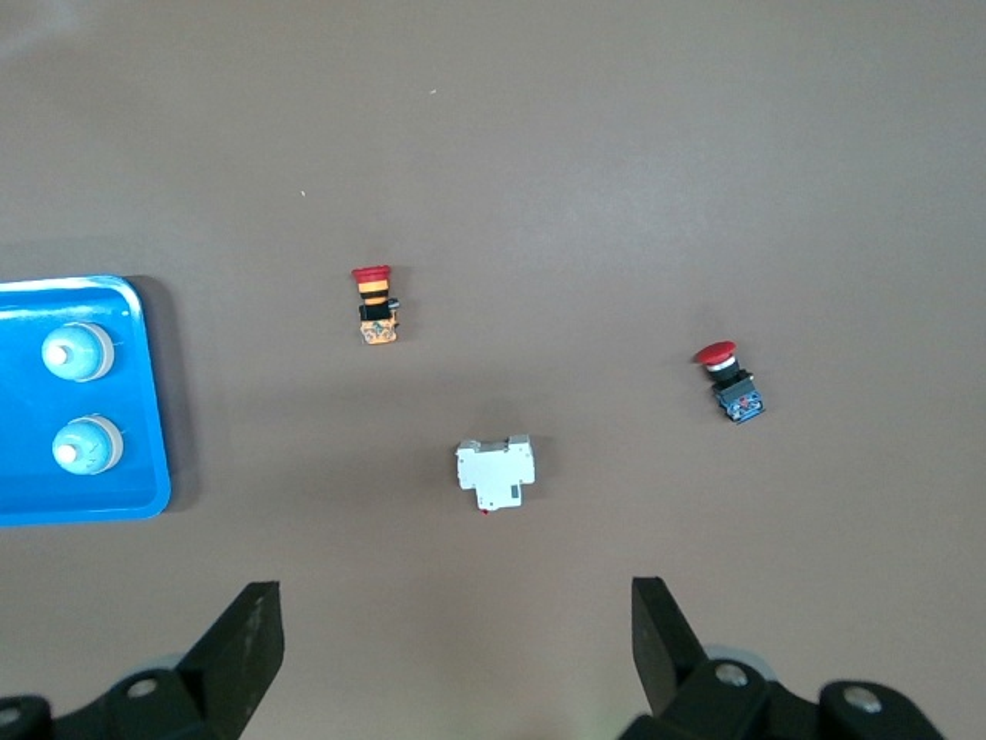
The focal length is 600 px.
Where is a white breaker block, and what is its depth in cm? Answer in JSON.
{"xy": [496, 469], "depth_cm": 60.7}
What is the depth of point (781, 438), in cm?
62.2
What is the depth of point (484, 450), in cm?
61.0
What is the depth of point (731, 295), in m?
0.602
